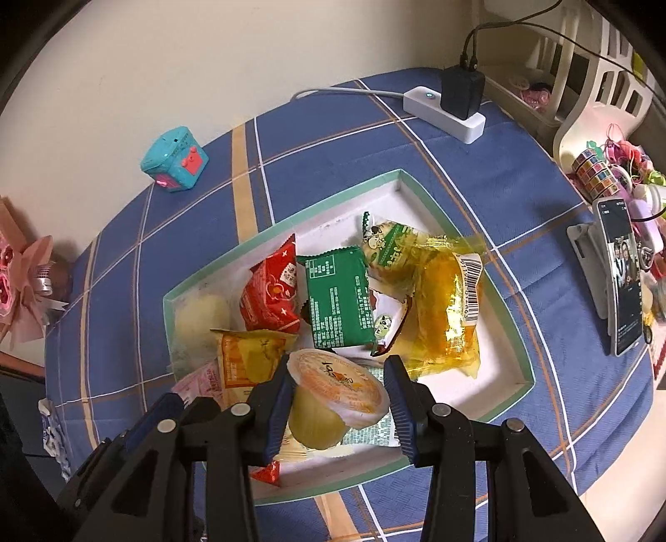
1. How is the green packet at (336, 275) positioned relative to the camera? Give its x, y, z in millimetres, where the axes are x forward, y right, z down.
(179, -1, -12)
